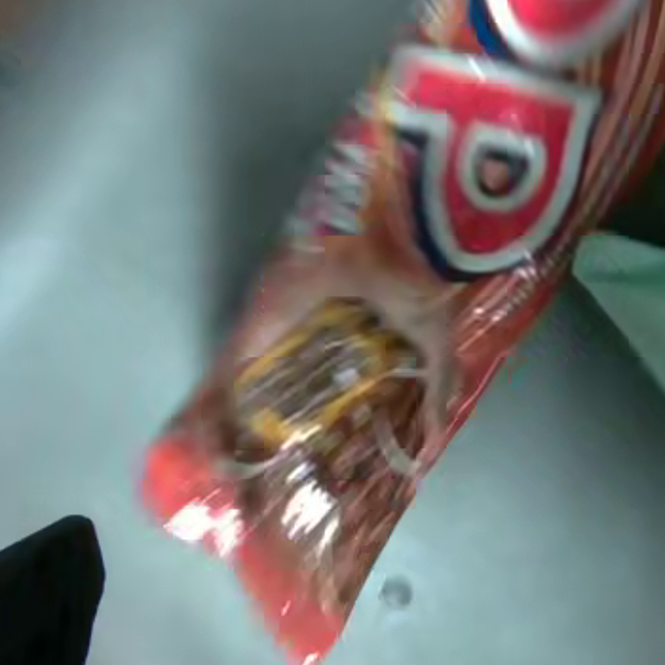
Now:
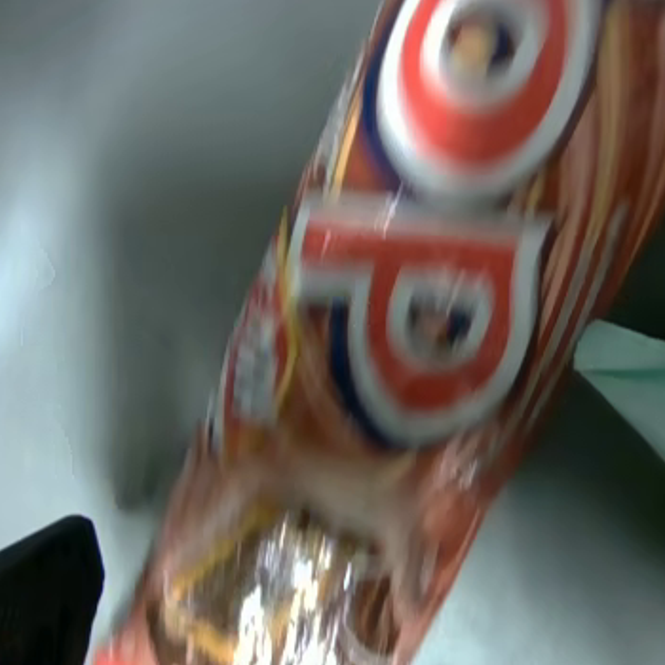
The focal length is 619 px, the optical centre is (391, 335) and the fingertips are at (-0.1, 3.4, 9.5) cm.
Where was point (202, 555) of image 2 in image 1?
[275, 346]
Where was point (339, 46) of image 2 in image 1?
out of view
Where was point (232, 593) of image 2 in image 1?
[296, 378]
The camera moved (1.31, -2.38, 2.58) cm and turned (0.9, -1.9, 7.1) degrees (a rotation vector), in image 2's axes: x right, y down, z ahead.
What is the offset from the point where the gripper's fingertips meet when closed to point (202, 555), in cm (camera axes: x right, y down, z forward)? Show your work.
Match in image 1: (275, 346)
Lens distortion: small
With the camera's turn undone = (275, 346) rotated by (-0.9, 1.9, -7.1) degrees = (299, 369)
Disparity in y = 369 − 555 = -186 px
Pixels from centre = 369 − 335 = 34 px
Depth = (focal length × move down − pixels from centre × move ahead) ÷ disparity = (619 × (-2.38) − 34 × 2.58) ÷ (-186) = (-1473.22 − 87.72) ÷ (-186) = -1560.94 ÷ (-186) = 8.4 cm
Right of the camera = (x − centre x) × depth ÷ focal length = (202 − 391) × 8.4 ÷ 619 = -2.6 cm
Down from the camera = (y − centre y) × depth ÷ focal length = (555 − 335) × 8.4 ÷ 619 = 3.0 cm
Offset = (right, down, depth) − fingertips = (-2.6, 3.0, 8.4) − (-0.1, 3.4, 9.5) = (-2.5, -0.4, -1.1) cm
Would closing now pinch that exact spot? maybe
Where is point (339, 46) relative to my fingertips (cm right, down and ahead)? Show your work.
Match in image 1: out of view, so can't triangulate
Depth by eye ≈ 8.6 cm
Right of the camera = (x − centre x) × depth ÷ focal length = (339 − 391) × 8.6 ÷ 619 = -0.7 cm
Down from the camera = (y − centre y) × depth ÷ focal length = (46 − 335) × 8.6 ÷ 619 = -4.0 cm
Offset = (right, down, depth) − fingertips = (-0.7, -4.0, 8.6) − (-0.1, 3.4, 9.5) = (-0.6, -7.4, -0.9) cm
Would closing now pinch that exact spot? no
